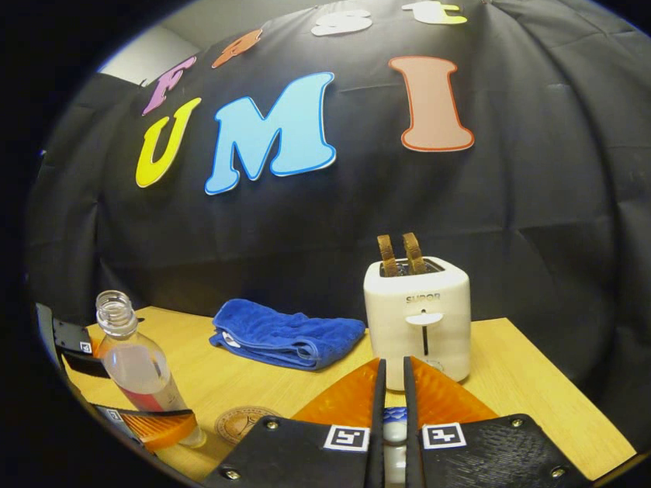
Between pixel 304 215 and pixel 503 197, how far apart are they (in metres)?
0.409

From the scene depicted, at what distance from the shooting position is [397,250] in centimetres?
45.2

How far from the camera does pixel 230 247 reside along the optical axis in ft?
1.836

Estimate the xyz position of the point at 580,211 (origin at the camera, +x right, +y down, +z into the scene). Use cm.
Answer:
(45.4, -7.9, 27.0)

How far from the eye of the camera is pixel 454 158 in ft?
1.391

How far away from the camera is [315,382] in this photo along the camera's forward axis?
30.0 centimetres

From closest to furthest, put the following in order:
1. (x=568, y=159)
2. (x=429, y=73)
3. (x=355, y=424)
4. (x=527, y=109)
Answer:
(x=355, y=424)
(x=568, y=159)
(x=527, y=109)
(x=429, y=73)

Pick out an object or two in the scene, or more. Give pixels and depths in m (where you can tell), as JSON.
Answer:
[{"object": "lid knob", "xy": [394, 425], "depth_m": 0.070}, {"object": "coaster", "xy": [247, 423]}]

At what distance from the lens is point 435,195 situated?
0.439 metres

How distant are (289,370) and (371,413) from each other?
313 millimetres

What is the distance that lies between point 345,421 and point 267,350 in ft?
1.156

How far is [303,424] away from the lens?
6.6 cm

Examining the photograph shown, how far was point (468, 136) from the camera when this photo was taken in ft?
1.356

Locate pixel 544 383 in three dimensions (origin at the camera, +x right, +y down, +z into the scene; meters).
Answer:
(0.239, 0.190, 0.159)

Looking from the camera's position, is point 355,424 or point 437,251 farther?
point 437,251

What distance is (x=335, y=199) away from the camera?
1.592 feet

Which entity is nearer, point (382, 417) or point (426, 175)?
point (382, 417)

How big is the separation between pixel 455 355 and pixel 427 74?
0.641 m
